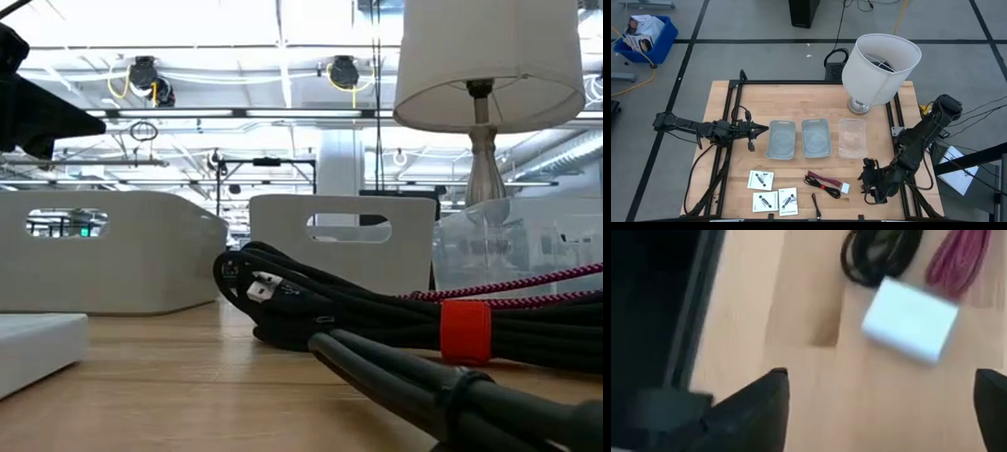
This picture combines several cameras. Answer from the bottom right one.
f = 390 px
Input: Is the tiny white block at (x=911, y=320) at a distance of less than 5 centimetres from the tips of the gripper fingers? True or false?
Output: false
